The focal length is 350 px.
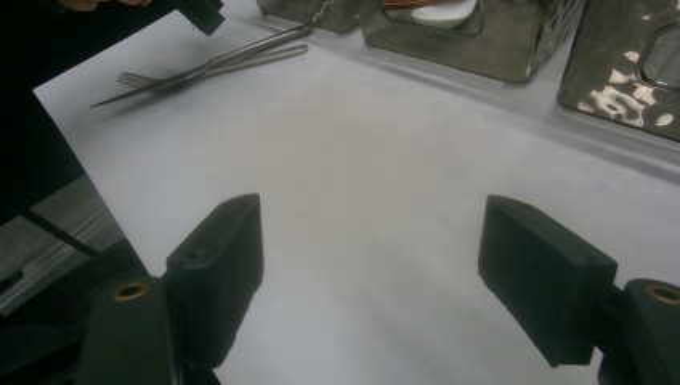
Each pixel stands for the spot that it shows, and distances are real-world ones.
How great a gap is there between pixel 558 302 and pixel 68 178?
1665 mm

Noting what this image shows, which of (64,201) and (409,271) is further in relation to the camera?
(64,201)

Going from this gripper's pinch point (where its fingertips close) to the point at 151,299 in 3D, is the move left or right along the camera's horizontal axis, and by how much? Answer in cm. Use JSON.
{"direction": "left", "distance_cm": 4.2}

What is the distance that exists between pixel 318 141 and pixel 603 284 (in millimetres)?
208

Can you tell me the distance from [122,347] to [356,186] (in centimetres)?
17.8

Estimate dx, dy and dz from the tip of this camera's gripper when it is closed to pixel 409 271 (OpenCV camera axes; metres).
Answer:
(0.027, 0.034, 0.068)

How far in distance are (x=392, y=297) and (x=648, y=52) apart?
17.0cm

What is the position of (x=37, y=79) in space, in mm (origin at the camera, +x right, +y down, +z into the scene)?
(-956, -359, 1097)

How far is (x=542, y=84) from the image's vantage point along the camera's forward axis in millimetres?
237

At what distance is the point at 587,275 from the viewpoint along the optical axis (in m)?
0.066

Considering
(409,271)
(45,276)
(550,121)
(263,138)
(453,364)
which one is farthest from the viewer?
(45,276)

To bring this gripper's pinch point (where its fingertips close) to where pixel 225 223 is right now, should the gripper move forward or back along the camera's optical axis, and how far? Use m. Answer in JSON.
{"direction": "back", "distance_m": 0.031}

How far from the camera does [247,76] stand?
0.336 metres

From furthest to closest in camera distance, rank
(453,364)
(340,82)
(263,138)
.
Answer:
(340,82) → (263,138) → (453,364)

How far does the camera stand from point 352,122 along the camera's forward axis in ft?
0.854

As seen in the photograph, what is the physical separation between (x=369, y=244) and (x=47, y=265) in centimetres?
154.1

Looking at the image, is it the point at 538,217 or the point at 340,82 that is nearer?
the point at 538,217

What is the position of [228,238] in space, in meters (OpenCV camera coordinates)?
(-0.024, 0.010, 0.075)

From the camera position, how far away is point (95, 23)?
1079 millimetres

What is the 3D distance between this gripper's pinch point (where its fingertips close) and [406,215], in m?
0.094

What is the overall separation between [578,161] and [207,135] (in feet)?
0.872

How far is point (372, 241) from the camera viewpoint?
0.196 m

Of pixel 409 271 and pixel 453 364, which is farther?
pixel 409 271

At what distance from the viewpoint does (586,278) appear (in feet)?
0.218

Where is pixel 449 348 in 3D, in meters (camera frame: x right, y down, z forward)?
(0.049, 0.069, 0.154)

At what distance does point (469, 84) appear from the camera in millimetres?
255

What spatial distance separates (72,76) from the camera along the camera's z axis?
432 millimetres
